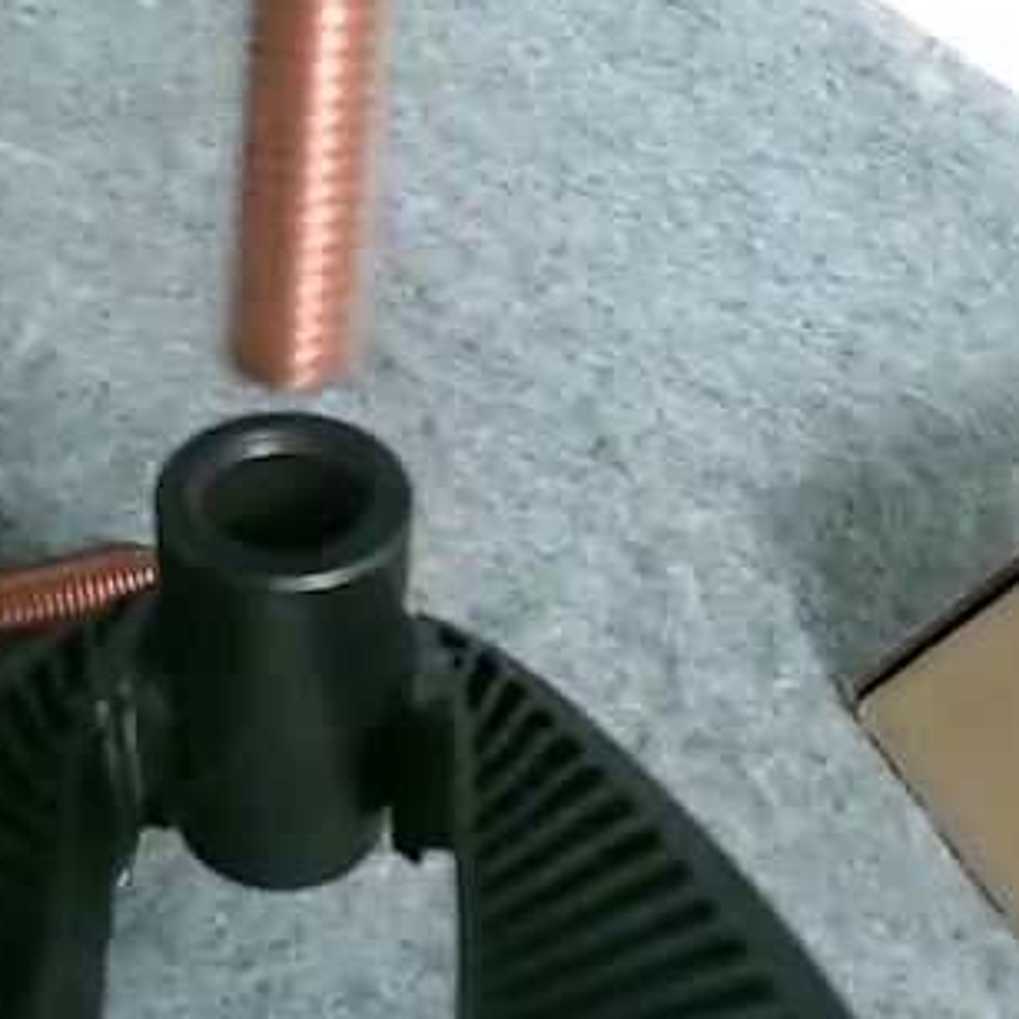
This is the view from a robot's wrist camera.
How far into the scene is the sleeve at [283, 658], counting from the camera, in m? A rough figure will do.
0.11 m
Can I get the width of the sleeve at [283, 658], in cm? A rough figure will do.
2 cm
